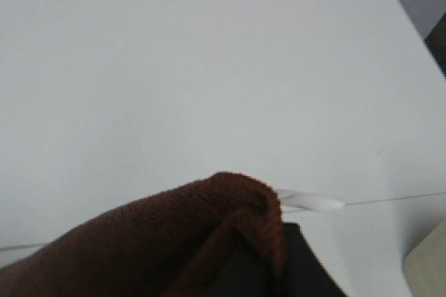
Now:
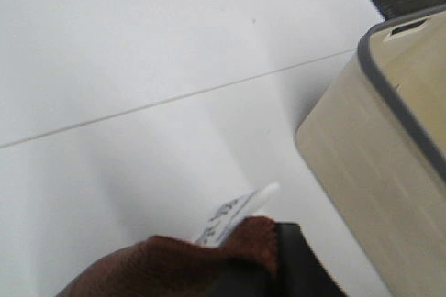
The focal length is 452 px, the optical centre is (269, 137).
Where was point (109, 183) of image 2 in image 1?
hidden
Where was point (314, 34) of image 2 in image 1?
[430, 171]
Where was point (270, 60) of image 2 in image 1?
[387, 189]
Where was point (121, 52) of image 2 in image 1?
[269, 165]
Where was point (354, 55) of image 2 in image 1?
out of view
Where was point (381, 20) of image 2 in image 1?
out of view
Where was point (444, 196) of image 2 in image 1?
out of view
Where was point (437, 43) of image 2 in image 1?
out of view
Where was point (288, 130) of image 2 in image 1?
[398, 254]
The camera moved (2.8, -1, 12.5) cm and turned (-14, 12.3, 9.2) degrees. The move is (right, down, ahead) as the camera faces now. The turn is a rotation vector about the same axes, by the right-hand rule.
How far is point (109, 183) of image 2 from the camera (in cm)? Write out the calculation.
Same point in image 1: hidden, so can't triangulate
Estimated depth ≈ 50.8 cm
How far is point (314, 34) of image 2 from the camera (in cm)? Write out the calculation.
Same point in image 1: (430, 171)
Lens distortion: small
Without the rotation = (430, 171) rotated by (14, -12.3, -9.2) degrees = (323, 43)
Disparity in x = 323 - 314 = 9 px, too small to triangulate
Estimated depth ≈ 76.0 cm
